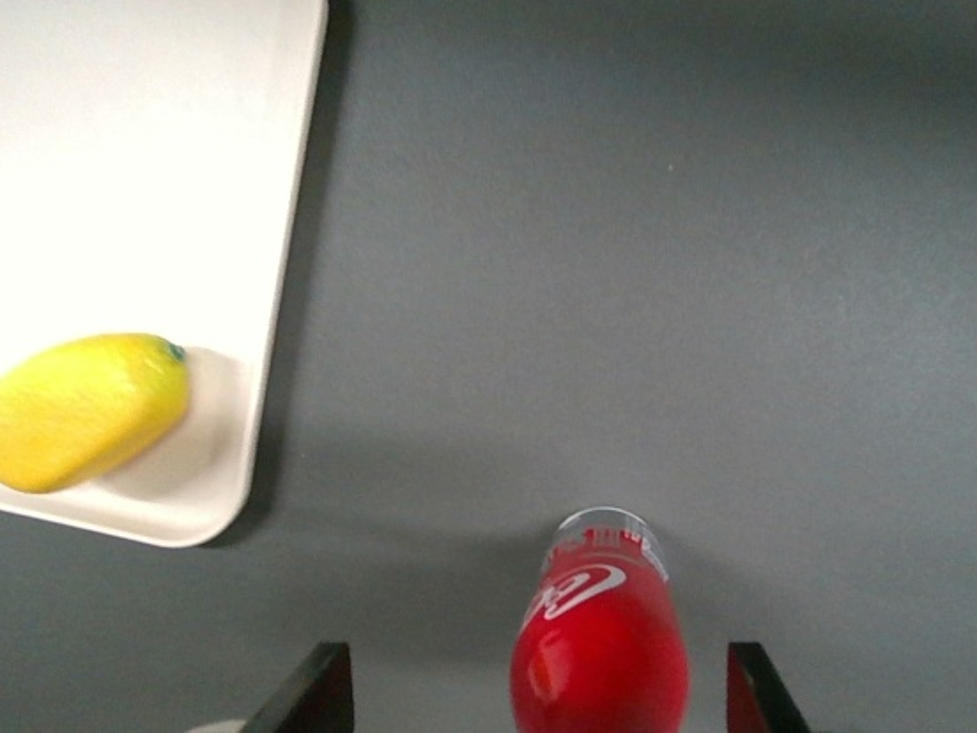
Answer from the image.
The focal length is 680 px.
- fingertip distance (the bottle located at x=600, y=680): 1.9 centimeters
